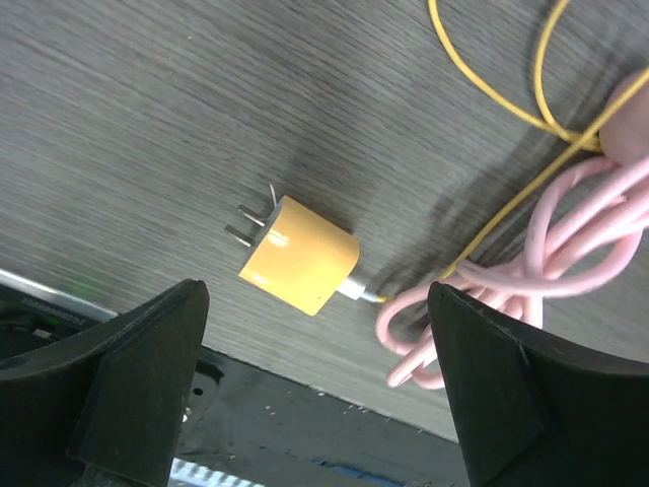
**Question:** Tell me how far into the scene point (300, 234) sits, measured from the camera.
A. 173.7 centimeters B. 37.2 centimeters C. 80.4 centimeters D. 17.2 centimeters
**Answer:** D

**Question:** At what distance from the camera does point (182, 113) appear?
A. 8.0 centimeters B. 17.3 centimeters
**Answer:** B

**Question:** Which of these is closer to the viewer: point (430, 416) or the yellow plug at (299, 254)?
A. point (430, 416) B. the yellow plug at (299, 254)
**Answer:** B

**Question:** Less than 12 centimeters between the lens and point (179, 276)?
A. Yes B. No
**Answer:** B

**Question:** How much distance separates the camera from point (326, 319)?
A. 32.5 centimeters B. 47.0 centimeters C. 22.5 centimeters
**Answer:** C

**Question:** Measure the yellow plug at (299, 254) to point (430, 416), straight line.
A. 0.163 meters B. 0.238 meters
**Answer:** A

